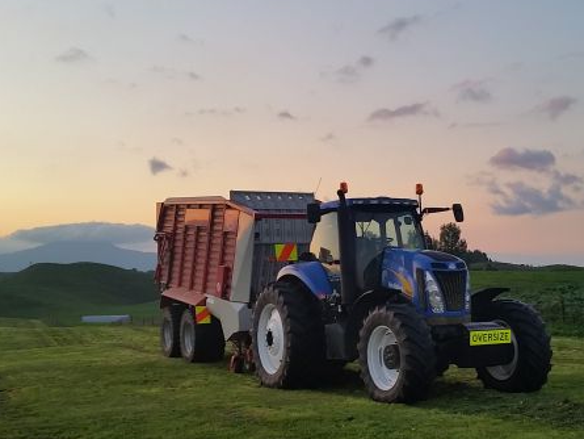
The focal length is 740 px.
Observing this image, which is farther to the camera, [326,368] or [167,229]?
[167,229]

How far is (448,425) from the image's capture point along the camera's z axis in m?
8.42

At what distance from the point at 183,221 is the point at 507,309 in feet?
29.9

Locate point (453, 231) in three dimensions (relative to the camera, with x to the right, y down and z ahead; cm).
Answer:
(340, 27, 1536)

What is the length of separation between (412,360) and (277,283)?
367 cm

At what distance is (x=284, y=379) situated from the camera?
11.9m

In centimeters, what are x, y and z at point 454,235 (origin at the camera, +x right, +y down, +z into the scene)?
(334, 34, 1495)

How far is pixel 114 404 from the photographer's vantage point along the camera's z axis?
11.3 m

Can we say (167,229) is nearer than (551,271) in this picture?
Yes

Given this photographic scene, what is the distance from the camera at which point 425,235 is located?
1193cm

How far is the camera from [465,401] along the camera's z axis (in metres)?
10.0

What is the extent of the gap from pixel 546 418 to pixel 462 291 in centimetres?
244

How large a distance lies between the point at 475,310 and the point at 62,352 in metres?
13.4

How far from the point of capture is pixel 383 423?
8.59m

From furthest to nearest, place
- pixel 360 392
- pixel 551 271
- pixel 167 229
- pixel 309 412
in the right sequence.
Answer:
pixel 551 271 > pixel 167 229 > pixel 360 392 > pixel 309 412

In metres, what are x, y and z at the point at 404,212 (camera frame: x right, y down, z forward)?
(1.83, -0.11, 11.84)

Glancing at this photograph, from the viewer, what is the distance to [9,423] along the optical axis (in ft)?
33.8

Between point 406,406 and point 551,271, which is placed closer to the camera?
point 406,406

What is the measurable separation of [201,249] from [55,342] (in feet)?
37.4

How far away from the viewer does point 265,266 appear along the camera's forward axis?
14.8m

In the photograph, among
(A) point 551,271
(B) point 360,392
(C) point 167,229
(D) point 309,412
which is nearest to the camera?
(D) point 309,412

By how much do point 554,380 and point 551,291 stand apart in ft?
74.8

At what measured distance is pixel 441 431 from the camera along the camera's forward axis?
26.4 ft
